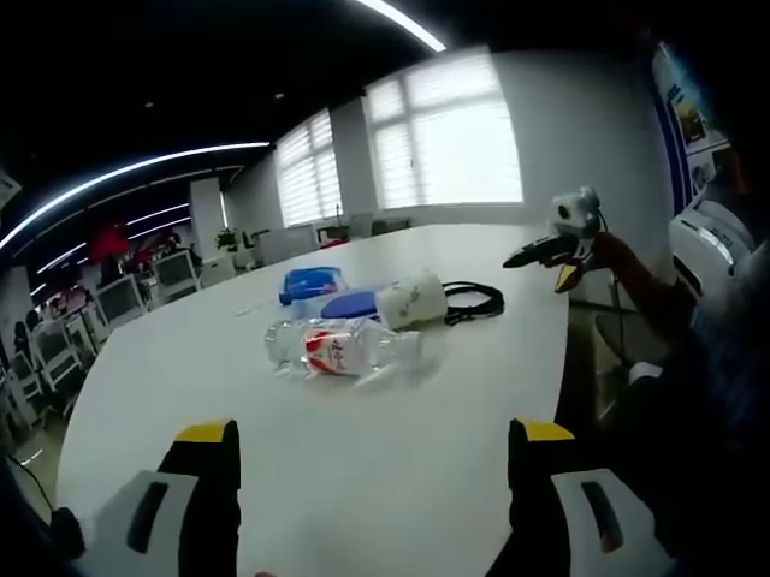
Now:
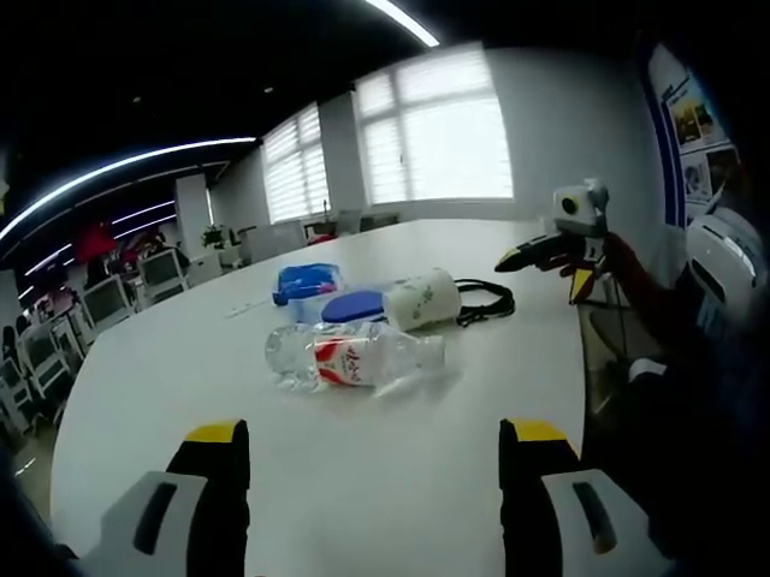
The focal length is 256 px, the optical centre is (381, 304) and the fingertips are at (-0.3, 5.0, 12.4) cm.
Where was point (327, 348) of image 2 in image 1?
[315, 339]
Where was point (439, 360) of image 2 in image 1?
[416, 353]
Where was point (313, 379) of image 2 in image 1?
[305, 368]
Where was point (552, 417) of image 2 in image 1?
[530, 410]
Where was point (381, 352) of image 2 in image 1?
[365, 345]
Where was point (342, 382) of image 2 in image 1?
[329, 371]
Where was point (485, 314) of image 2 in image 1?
[473, 314]
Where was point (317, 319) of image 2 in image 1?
[315, 316]
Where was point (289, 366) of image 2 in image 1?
[284, 356]
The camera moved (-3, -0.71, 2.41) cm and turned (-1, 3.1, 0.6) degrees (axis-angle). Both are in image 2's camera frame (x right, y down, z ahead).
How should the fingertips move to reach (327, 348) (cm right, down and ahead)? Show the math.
Same point in image 1: (315, 339)
Lens distortion: small
With the camera's turn undone = (315, 339) rotated by (1, -3.1, -0.6) degrees = (301, 336)
Disparity in x = 301 - 327 = -26 px
Pixels from centre = 301 - 381 = -80 px
Depth = (focal length * move right - pixels from centre * move ahead) / disparity = (256 * (-3) - (-80) * 2.41) / (-26) = (-768 - (-192.8)) / (-26) = -575.2 / (-26) = 22.1 cm
Right of the camera ~ -4.8 cm
Down from the camera ~ 3.9 cm
Offset = (right, down, depth) - fingertips = (-4.8, 3.9, 22.1) - (-0.3, 5.0, 12.4) = (-4.5, -1.1, 9.7) cm
Would closing now pinch that exact spot? no
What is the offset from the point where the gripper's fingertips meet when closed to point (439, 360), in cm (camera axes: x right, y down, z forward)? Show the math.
Same point in image 1: (416, 353)
Lens distortion: small
With the camera's turn undone = (416, 353) rotated by (1, -3.1, -0.6) degrees = (402, 348)
Disparity in x = 402 - 439 = -37 px
Pixels from centre = 402 - 381 = 21 px
Depth = (focal length * move right - pixels from centre * move ahead) / disparity = (256 * (-3) - 21 * 2.41) / (-37) = (-768 - 50.61) / (-37) = -818.61 / (-37) = 22.1 cm
Right of the camera ~ 5.3 cm
Down from the camera ~ 5.0 cm
Offset = (right, down, depth) - fingertips = (5.3, 5.0, 22.1) - (-0.3, 5.0, 12.4) = (5.6, 0.0, 9.7) cm
Would closing now pinch that exact spot? no
